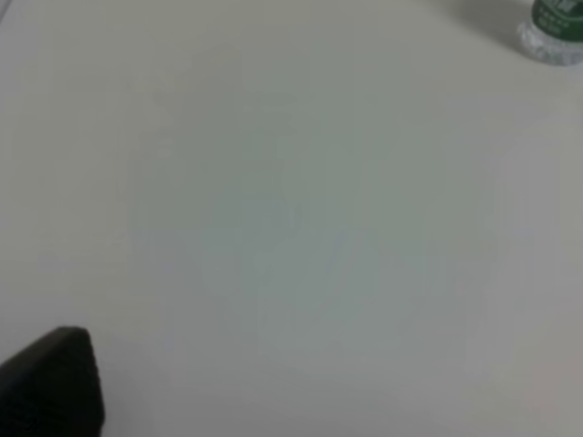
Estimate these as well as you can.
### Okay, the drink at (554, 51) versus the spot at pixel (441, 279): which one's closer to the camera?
The spot at pixel (441, 279).

